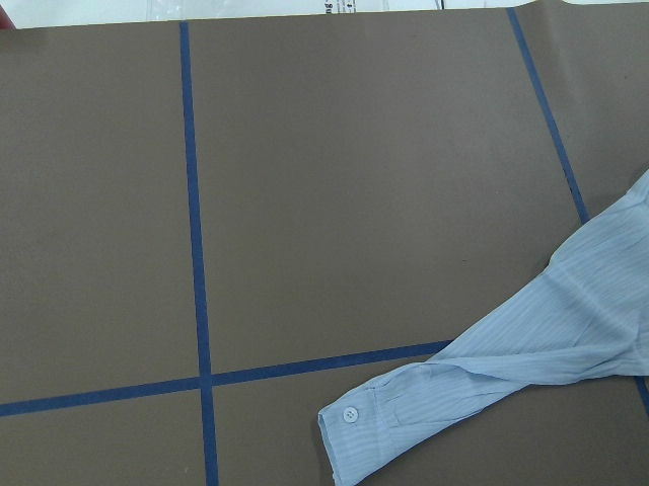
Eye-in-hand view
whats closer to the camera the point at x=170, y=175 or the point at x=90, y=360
the point at x=90, y=360
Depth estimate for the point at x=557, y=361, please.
0.434 meters
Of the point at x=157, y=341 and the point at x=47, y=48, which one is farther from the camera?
the point at x=47, y=48
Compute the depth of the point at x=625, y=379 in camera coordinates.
0.443 meters
